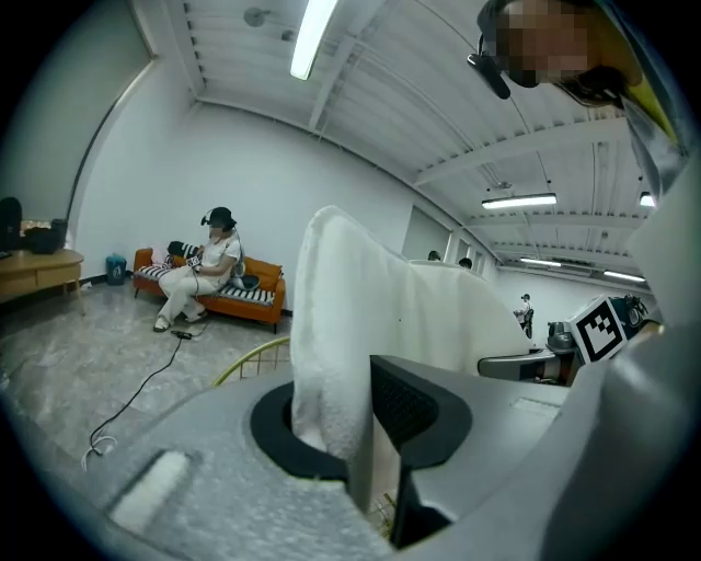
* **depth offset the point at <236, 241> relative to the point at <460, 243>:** -2.45 meters.
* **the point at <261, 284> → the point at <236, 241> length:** 0.65 meters.
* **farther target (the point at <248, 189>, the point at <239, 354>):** The point at <248, 189>.
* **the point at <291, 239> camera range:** 2.20 meters.
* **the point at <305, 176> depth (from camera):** 2.12 meters.
